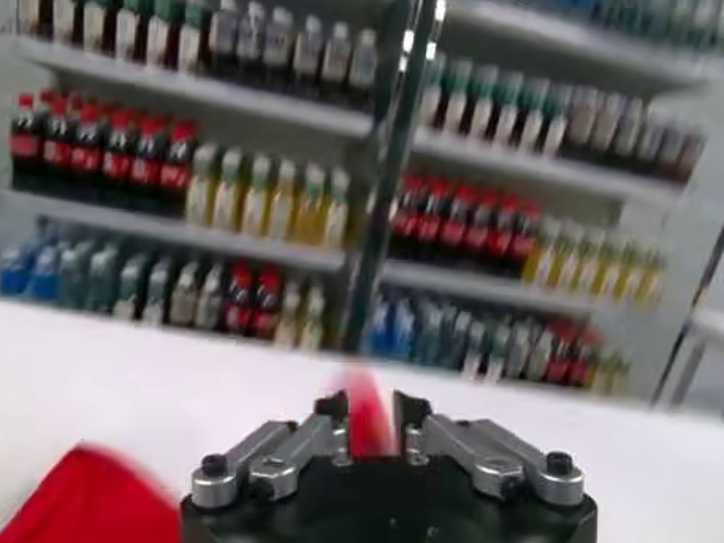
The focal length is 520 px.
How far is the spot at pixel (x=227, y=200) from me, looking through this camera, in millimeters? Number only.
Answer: 1330
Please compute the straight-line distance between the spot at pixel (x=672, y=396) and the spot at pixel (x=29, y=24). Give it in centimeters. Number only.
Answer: 187.0
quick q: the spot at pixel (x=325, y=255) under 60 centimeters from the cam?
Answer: No.
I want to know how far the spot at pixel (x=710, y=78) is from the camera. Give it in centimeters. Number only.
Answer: 143.3
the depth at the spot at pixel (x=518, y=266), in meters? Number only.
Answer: 1.536
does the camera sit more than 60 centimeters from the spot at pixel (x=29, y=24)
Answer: Yes.
